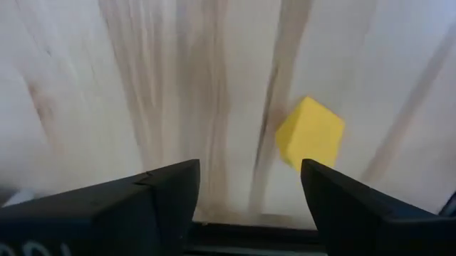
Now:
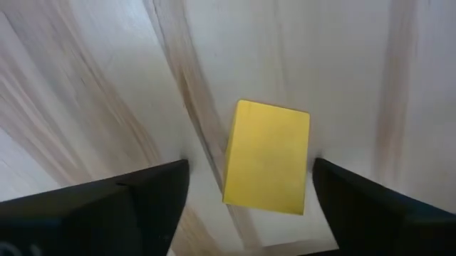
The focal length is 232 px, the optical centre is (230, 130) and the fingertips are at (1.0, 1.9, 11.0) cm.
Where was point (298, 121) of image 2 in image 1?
[336, 127]
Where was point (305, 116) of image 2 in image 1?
[341, 125]
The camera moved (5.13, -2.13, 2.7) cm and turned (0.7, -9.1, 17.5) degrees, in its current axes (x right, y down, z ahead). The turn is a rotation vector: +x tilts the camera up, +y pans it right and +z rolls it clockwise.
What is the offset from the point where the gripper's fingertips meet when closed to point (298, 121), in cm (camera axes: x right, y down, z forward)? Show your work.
Same point in image 1: (336, 127)
Lens distortion: small
With the camera's turn undone = (336, 127) rotated by (-0.7, 9.1, -17.5) degrees = (378, 89)
Shift in x = 378 - 298 = 80 px
Pixels from centre = 378 - 230 = 148 px
Depth = (focal length * move right - pixels from centre * move ahead) / shift = (232 * 5.13 - 148 * 2.7) / 80 = (1190.16 - 399.6) / 80 = 790.56 / 80 = 9.9 cm
Right of the camera = (x - centre x) * depth / focal length = (298 - 230) * 9.9 / 232 = 2.9 cm
Down from the camera = (y - centre y) * depth / focal length = (121 - 130) * 9.9 / 232 = -0.4 cm
Offset = (right, down, depth) - fingertips = (2.9, -0.4, 9.9) - (1.0, 1.9, 11.0) = (1.9, -2.3, -1.1) cm
Would closing now pinch that exact spot? no
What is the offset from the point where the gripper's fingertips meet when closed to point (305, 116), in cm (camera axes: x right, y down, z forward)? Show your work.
Same point in image 1: (341, 125)
Lens distortion: small
With the camera's turn undone = (341, 125) rotated by (-0.7, 9.1, -17.5) degrees = (383, 85)
Shift in x = 383 - 305 = 78 px
Pixels from centre = 383 - 230 = 153 px
Depth = (focal length * move right - pixels from centre * move ahead) / shift = (232 * 5.13 - 153 * 2.7) / 78 = (1190.16 - 413.1) / 78 = 777.06 / 78 = 10.0 cm
Right of the camera = (x - centre x) * depth / focal length = (305 - 230) * 10.0 / 232 = 3.2 cm
Down from the camera = (y - centre y) * depth / focal length = (116 - 130) * 10.0 / 232 = -0.6 cm
Offset = (right, down, depth) - fingertips = (3.2, -0.6, 10.0) - (1.0, 1.9, 11.0) = (2.2, -2.5, -1.0) cm
Would closing now pinch that exact spot? no
